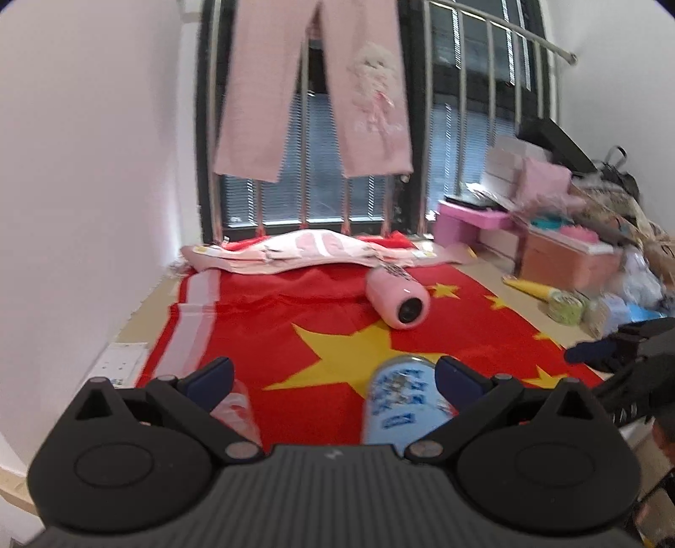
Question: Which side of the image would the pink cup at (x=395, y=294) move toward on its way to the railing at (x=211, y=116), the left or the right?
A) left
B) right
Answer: A

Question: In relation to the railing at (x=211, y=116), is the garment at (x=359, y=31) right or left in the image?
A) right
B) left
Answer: A

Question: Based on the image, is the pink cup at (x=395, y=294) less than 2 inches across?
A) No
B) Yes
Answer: A

